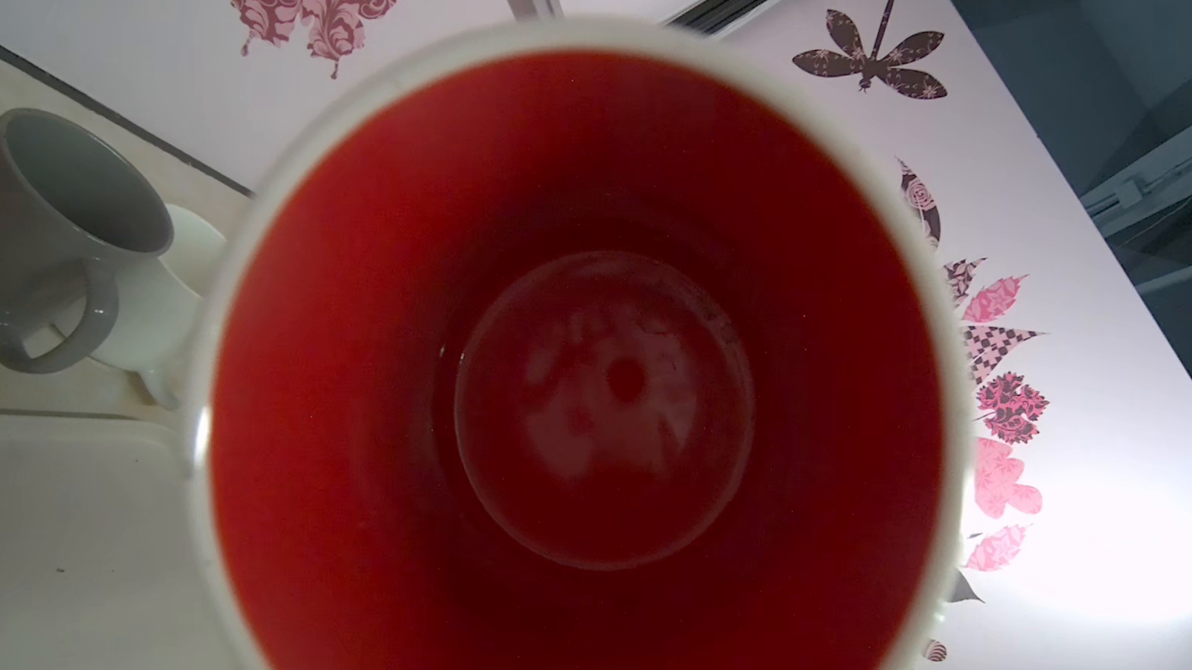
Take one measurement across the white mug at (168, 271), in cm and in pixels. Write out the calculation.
Physical size ≈ 11.7 cm
Endpoints: (137, 373), (187, 210)
Size in pixels = √((187 - 137)² + (373 - 210)²) = 170 px
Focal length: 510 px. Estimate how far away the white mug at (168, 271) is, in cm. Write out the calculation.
Distance = focal length · physical size / size in pixels = 510 · 11.7 / 170 = 35.1 cm
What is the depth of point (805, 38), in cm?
74.5
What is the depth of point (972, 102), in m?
0.70
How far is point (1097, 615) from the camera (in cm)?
63.9
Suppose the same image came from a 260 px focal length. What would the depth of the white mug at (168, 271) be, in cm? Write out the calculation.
Distance = focal length · physical size / size in pixels = 260 · 11.7 / 170 = 17.9 cm
